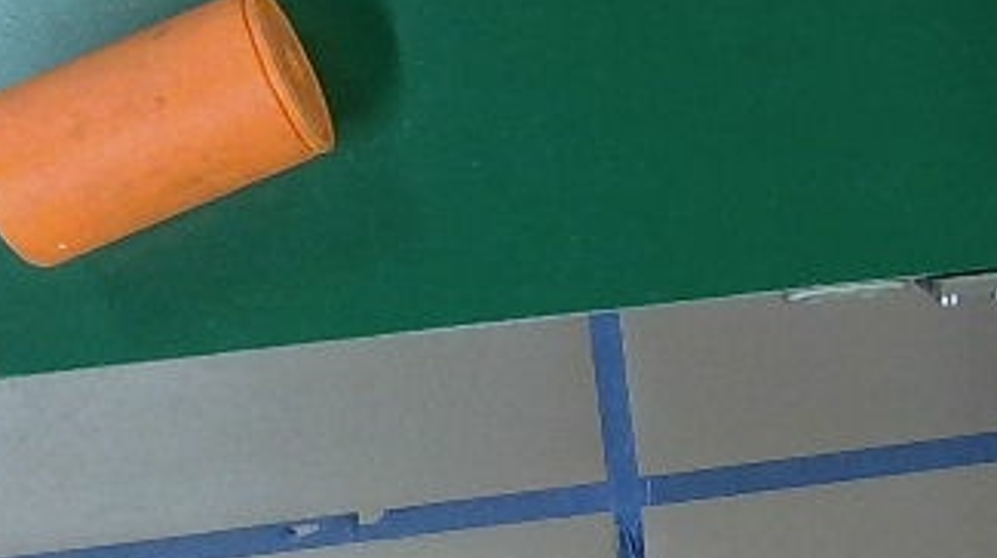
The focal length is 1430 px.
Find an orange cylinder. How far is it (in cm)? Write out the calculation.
Location: (200, 105)
Endpoints: (108, 47), (178, 214)
Span in the image = √((178 − 108)² + (214 − 47)²) = 181 px
True span ≈ 4.6 cm
Distance from the camera = focal length × true span / span in the image = 1430 × 4.6 / 181 = 36.3 cm
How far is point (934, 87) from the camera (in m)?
0.377
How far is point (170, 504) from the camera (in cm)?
46.7
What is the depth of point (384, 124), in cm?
38.2
